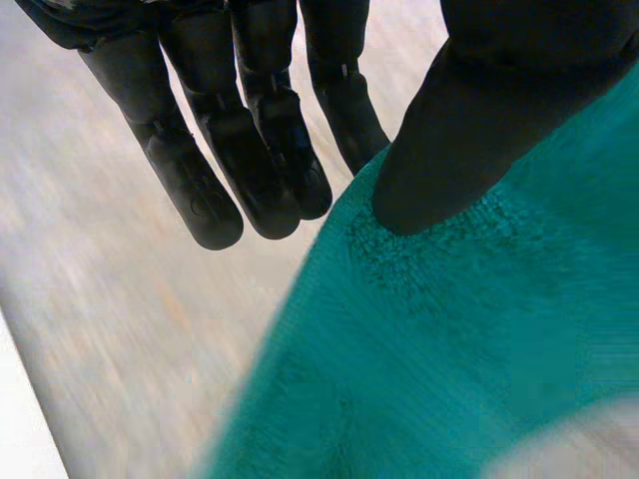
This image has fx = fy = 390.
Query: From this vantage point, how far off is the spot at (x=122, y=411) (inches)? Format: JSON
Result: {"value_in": 21.8}
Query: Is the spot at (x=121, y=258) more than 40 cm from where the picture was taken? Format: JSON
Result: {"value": true}
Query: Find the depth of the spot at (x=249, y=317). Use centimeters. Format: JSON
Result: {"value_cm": 57.3}
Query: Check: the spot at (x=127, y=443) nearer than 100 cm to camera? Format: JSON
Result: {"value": true}
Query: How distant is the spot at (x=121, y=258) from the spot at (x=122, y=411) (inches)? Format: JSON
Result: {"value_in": 9.2}
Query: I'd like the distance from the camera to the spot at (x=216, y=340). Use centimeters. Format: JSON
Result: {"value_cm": 56.8}
